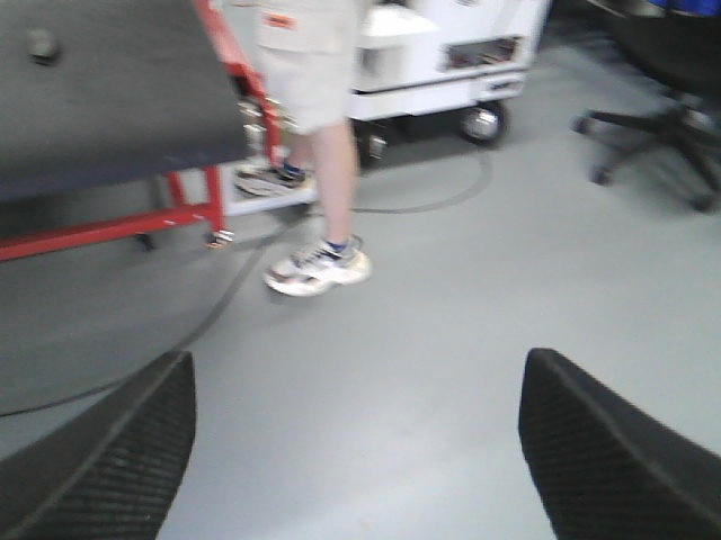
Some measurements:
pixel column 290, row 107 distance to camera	113 centimetres
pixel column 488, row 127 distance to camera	217 centimetres
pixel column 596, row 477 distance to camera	8 centimetres
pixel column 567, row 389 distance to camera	10 centimetres
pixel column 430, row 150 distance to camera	219 centimetres
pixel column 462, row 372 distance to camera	143 centimetres
